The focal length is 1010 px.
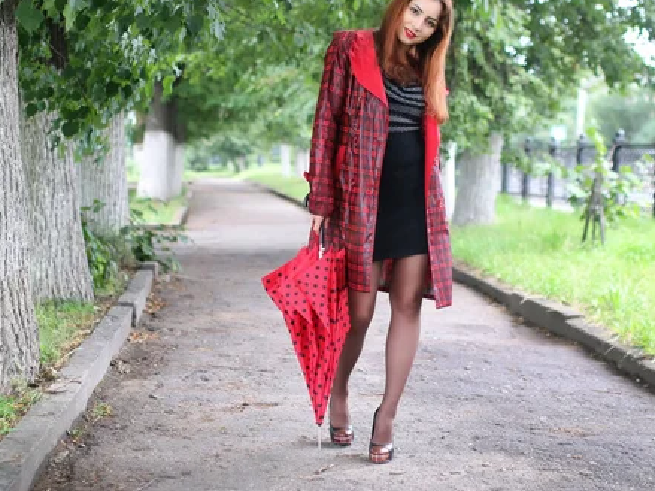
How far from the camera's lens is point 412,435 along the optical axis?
4783 millimetres

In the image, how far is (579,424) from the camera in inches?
199

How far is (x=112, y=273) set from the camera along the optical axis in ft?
28.6

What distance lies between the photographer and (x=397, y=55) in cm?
418

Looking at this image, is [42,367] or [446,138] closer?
[42,367]

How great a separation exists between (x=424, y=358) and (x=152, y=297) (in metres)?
3.42

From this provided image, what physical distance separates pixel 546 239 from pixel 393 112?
8530mm

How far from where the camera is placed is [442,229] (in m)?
4.25

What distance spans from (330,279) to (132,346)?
3094mm

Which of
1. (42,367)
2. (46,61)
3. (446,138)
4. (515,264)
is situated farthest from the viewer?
(446,138)

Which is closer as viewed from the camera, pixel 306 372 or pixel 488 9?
pixel 306 372

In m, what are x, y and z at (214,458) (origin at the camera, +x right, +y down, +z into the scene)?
(-0.49, 0.92, 4.38)

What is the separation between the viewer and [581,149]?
2173 cm

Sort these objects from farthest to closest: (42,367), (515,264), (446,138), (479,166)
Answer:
(479,166)
(446,138)
(515,264)
(42,367)

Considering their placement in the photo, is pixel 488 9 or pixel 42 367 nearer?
pixel 42 367

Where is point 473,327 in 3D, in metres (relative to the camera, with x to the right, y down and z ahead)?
(1.16, 0.65, 8.03)

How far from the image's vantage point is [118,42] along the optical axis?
5.68 meters

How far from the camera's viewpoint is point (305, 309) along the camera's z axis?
4160 millimetres

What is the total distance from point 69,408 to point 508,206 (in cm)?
1721

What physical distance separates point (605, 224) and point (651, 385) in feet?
19.8

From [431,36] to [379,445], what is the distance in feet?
5.67

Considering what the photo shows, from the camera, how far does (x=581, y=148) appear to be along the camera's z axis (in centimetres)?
2168

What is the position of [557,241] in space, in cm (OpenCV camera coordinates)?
(275, -5, 1211)
